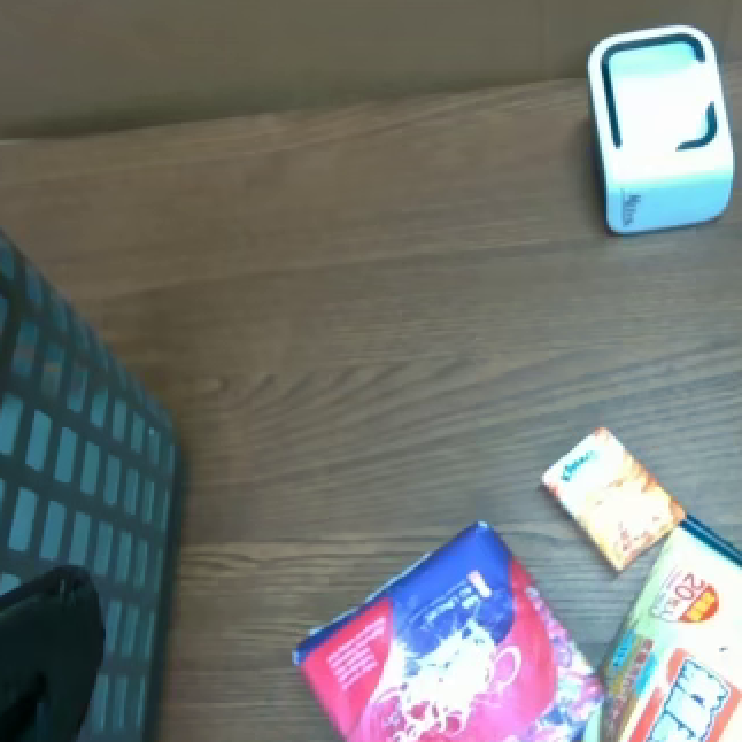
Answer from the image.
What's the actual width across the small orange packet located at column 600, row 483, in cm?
Approximately 5.2 cm

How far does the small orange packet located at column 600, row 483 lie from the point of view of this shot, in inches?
Approximately 18.1 in

